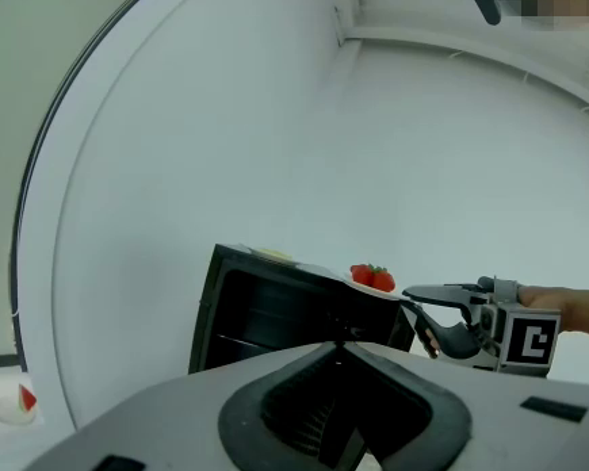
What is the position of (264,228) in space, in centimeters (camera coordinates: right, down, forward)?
(-15.4, -3.9, 106.7)

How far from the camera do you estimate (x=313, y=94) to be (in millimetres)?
1190

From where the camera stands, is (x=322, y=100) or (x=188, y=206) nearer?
(x=188, y=206)

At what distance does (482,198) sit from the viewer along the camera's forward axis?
0.780 m

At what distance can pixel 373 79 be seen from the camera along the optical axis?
1.120m

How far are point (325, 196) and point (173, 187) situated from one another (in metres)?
0.730

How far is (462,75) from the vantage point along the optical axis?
888 millimetres

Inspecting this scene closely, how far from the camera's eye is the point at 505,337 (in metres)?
0.109

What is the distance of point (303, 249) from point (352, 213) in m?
0.324

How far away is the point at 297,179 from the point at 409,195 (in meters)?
0.629

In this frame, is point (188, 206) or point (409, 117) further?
point (409, 117)

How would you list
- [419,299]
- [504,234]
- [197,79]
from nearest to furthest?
[419,299], [197,79], [504,234]

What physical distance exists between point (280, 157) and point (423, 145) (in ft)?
2.594

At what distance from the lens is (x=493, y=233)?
736 mm

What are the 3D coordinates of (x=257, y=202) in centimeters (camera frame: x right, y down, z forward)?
(-17.7, -15.9, 98.8)

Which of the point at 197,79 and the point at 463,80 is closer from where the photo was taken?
the point at 197,79

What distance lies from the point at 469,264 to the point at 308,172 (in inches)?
39.44

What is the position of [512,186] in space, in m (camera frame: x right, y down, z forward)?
(1.162, -0.293, 0.714)

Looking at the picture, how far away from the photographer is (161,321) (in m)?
0.641

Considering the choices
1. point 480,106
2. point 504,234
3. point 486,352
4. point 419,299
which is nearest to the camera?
point 486,352

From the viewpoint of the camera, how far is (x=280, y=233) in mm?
1147

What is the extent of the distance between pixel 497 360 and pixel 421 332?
98 millimetres

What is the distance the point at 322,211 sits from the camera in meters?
1.089
